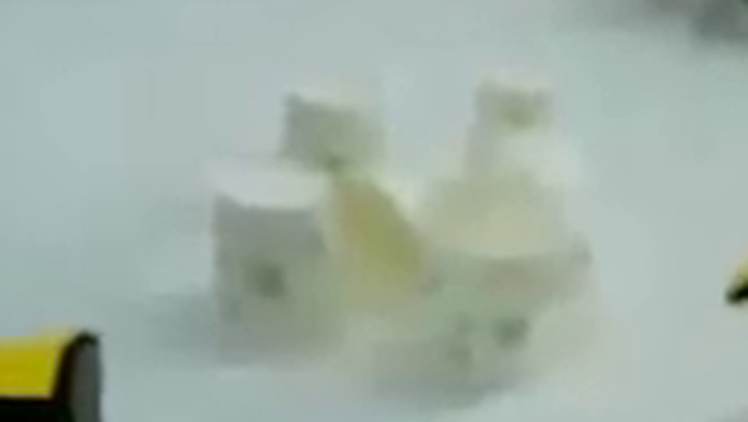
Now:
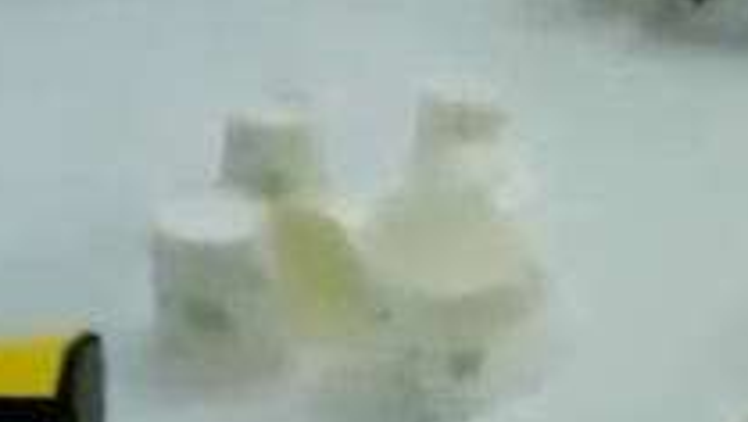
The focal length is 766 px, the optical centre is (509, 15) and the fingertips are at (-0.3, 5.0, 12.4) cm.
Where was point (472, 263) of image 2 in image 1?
[520, 240]
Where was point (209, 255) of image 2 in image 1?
[272, 221]
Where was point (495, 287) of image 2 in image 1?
[542, 262]
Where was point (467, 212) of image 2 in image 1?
[516, 194]
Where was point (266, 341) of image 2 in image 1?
[320, 308]
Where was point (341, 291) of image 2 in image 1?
[396, 261]
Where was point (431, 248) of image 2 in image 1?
[481, 226]
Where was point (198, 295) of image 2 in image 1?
[260, 258]
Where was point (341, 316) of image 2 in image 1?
[394, 285]
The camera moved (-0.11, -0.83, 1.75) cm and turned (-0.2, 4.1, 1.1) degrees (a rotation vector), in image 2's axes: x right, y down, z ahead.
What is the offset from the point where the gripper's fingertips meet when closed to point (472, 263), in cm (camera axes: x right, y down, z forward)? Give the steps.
In image 1: (520, 240)
Lens distortion: too large to triangulate
Estimated depth ≈ 30.2 cm
Right of the camera ≈ -1.5 cm
Down from the camera ≈ 10.2 cm
Offset = (right, down, depth) − fingertips = (-1.5, 10.2, 30.2) − (-0.3, 5.0, 12.4) = (-1.2, 5.2, 17.8) cm
Would closing now pinch that exact spot? no
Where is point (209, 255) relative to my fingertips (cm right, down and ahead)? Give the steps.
In image 1: (272, 221)
Lens distortion: too large to triangulate
Estimated depth ≈ 28.3 cm
Right of the camera ≈ -12.2 cm
Down from the camera ≈ 9.8 cm
Offset = (right, down, depth) − fingertips = (-12.2, 9.8, 28.3) − (-0.3, 5.0, 12.4) = (-11.9, 4.8, 15.9) cm
Would closing now pinch that exact spot? no
